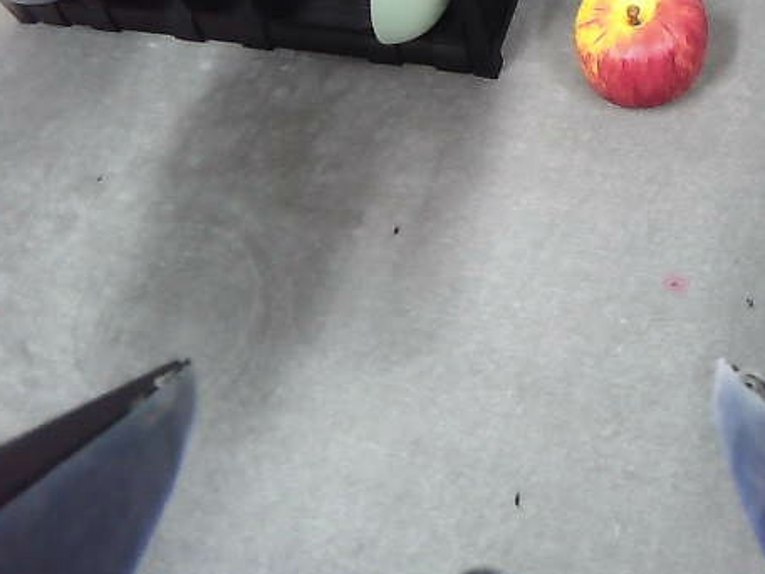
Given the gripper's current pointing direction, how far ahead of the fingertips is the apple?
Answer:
11.5 inches
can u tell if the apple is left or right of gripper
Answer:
right
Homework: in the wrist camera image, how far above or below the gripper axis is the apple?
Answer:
up 1.3 inches
